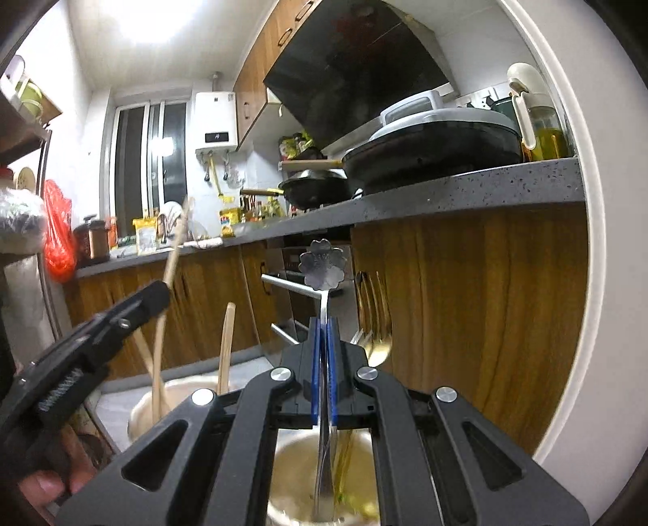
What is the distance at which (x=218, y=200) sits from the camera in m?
1.81

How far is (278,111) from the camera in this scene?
4.268 feet

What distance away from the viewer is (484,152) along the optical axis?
0.26 metres

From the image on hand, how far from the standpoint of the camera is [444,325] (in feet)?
1.11

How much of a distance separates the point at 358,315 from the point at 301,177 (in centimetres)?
73.3

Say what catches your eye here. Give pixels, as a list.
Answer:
- chopstick cup (184,390)
- gold spoon (378,344)

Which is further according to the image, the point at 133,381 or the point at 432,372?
the point at 133,381

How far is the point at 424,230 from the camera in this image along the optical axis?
0.34m

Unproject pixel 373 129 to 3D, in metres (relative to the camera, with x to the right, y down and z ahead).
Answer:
(0.246, -0.635, 1.026)

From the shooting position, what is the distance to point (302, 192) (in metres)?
1.07

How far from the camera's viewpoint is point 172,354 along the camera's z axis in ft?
4.02

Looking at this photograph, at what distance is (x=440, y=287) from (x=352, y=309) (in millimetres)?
242

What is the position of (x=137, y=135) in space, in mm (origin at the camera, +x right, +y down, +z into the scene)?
(-1609, -1137, 1519)

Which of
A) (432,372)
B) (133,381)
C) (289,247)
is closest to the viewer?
(432,372)

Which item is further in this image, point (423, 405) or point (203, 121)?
point (203, 121)

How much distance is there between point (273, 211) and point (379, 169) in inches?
58.03

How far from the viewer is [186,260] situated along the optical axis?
1261 millimetres

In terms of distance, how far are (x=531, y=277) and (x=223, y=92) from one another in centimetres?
229.7
